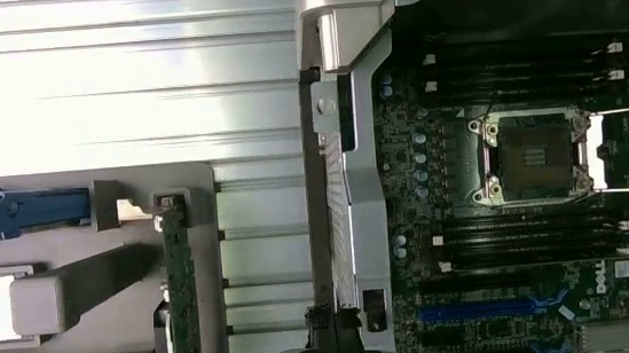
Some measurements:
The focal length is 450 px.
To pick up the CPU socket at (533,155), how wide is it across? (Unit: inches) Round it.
3 in

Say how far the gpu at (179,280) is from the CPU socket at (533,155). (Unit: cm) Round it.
It's about 28 cm.

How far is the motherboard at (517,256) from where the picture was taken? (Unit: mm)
353 mm or so.

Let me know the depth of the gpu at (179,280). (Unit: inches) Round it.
Roughly 12 in from the viewpoint.

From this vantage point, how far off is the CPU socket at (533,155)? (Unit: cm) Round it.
The CPU socket at (533,155) sits about 35 cm away.

